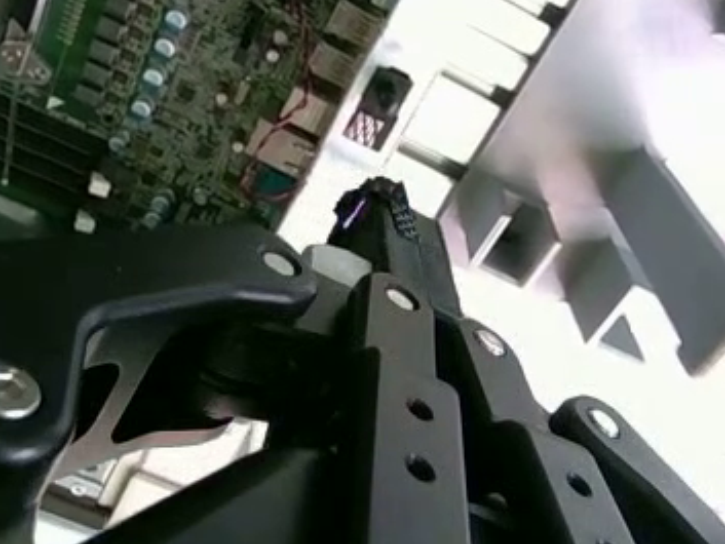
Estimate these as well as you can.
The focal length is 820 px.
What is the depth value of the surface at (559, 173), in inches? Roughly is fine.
15 inches.
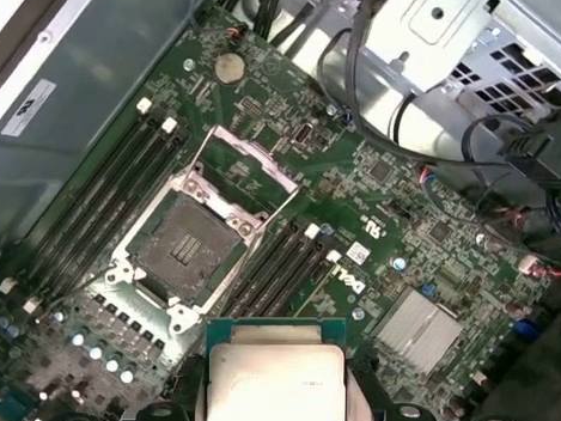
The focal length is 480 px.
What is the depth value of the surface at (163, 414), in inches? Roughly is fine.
4 inches.
